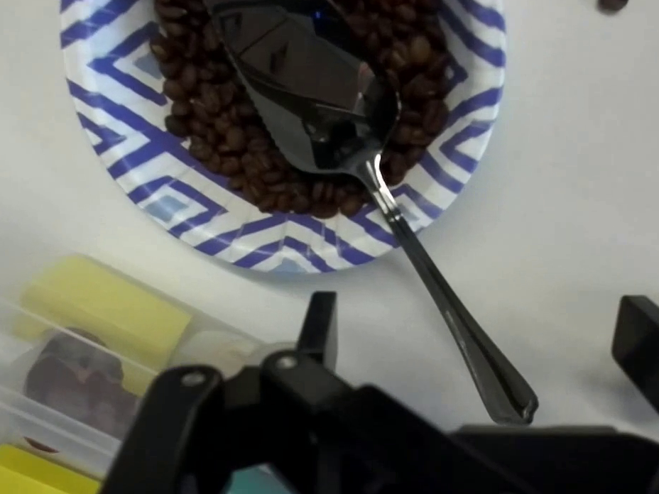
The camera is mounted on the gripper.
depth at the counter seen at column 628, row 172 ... 207 millimeters
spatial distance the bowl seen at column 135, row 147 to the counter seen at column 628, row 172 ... 195 millimeters
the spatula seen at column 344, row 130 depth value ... 180 millimeters
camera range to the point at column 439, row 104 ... 185 millimeters
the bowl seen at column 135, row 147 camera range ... 196 millimeters
